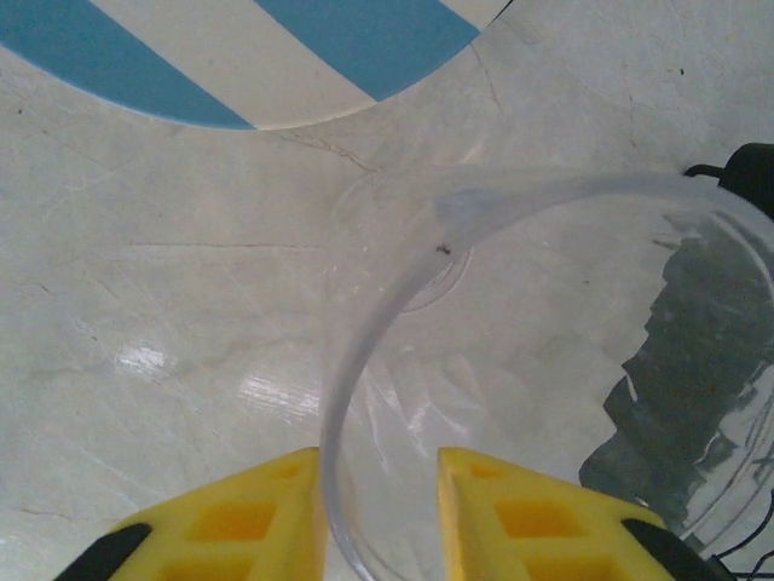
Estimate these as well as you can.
Tool tip up/down in camera frame to the plate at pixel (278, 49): up
the plate sideways correction (m; positive means right): -0.031
fingertips to the plate along approach axis (m): 0.089
